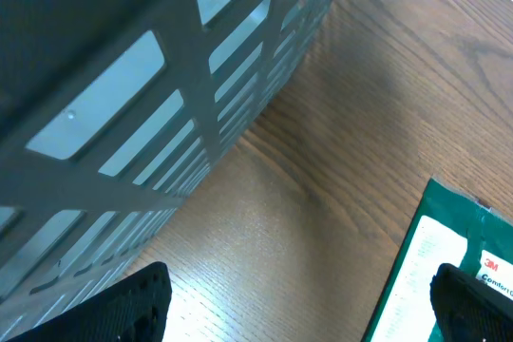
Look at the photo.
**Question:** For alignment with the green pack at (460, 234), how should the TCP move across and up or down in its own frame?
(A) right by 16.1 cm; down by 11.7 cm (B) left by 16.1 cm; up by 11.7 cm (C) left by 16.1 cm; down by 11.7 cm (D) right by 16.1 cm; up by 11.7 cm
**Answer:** A

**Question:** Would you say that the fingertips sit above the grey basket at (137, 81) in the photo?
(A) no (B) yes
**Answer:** A

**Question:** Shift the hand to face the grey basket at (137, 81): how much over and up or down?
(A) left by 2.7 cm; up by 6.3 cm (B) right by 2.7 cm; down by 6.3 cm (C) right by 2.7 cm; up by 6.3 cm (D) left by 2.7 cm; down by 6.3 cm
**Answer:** A

